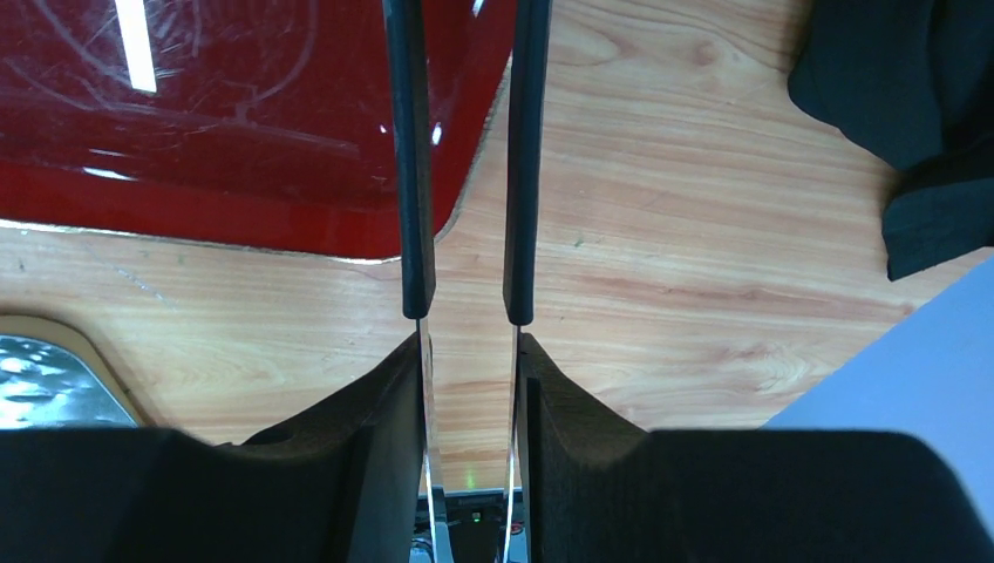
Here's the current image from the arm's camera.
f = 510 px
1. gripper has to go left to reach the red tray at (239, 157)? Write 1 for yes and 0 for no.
1
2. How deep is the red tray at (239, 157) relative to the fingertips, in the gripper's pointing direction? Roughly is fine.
Approx. 5cm
